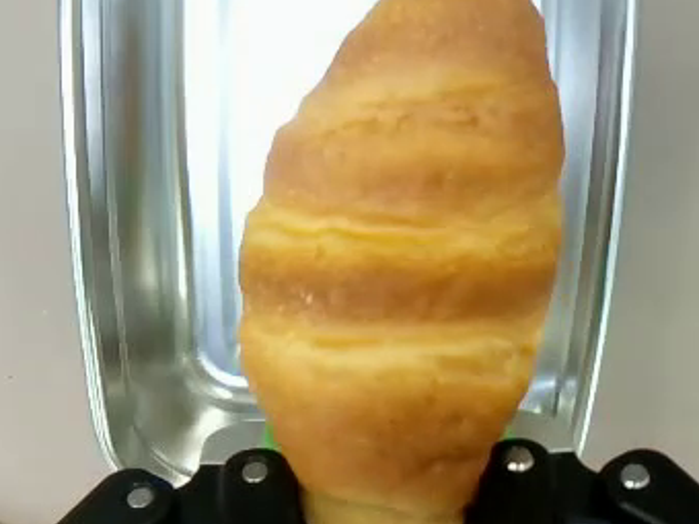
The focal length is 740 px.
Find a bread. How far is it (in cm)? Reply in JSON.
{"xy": [403, 266], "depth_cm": 10.5}
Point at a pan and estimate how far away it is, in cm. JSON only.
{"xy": [103, 142], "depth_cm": 17.2}
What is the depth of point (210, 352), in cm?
22.8
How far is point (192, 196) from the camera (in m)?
0.21
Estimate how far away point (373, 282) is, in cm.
10.5
